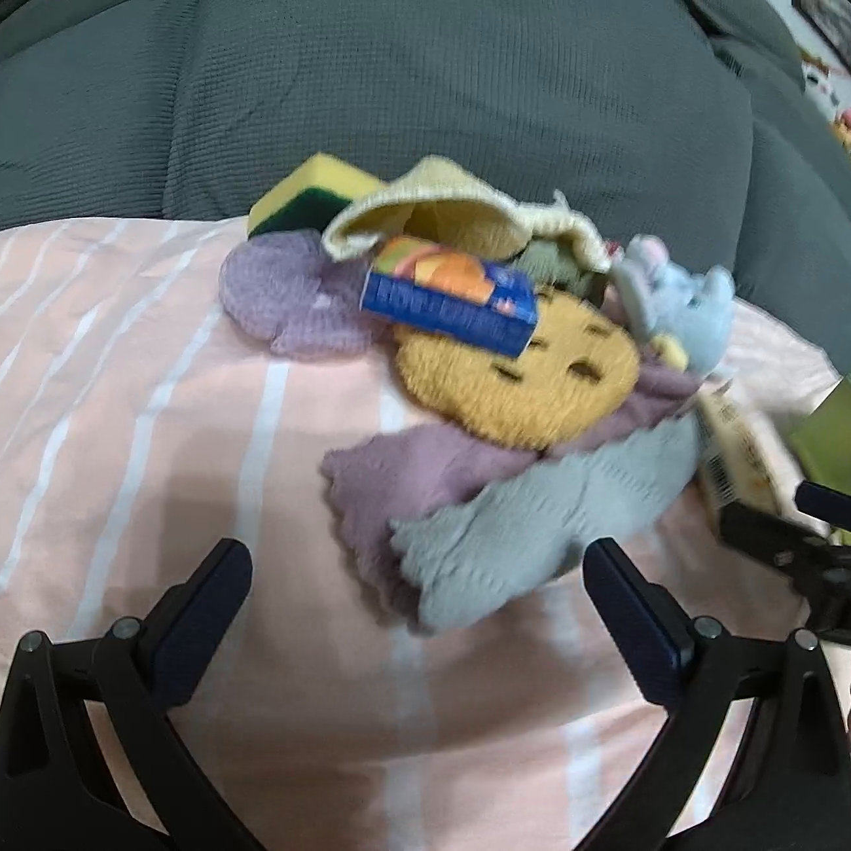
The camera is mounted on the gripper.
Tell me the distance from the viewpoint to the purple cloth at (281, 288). Roughly 6.7 inches.
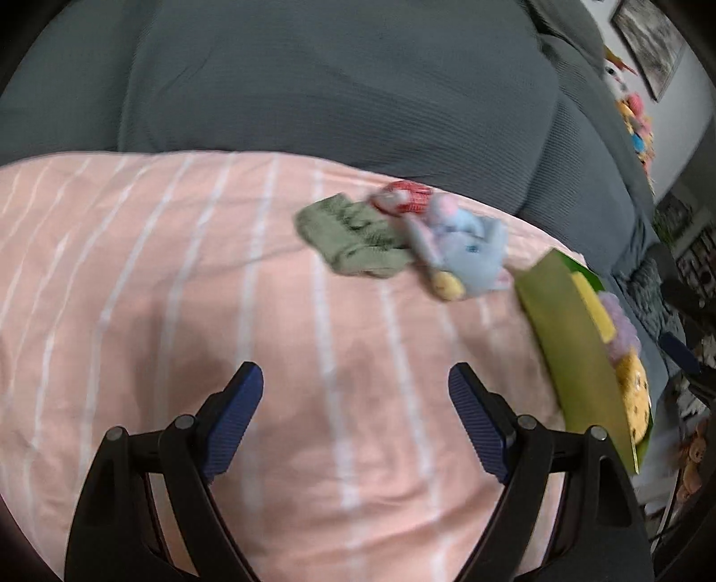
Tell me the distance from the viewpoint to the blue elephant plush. Roughly 8.7 inches.
